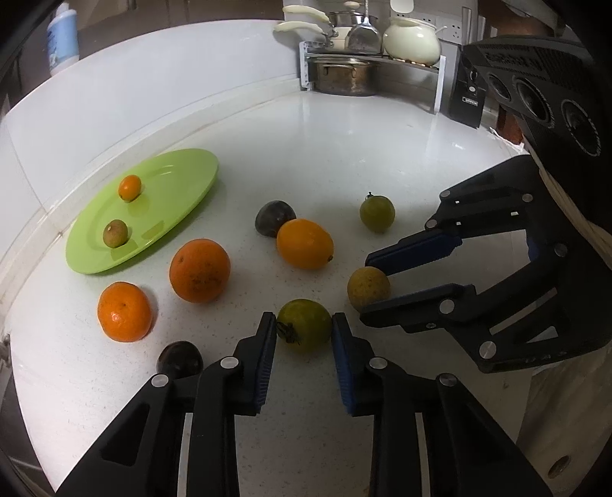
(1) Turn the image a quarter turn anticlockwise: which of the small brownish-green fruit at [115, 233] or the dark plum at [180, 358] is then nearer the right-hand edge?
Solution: the dark plum
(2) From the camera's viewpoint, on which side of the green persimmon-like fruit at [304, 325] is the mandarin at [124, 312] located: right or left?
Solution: left
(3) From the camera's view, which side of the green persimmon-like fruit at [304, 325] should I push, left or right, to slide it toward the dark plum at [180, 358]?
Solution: right
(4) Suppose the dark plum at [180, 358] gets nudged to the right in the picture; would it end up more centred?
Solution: yes
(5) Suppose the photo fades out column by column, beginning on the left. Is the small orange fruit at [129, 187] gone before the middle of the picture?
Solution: yes
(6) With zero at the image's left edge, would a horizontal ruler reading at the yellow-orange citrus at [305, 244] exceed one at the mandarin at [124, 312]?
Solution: yes
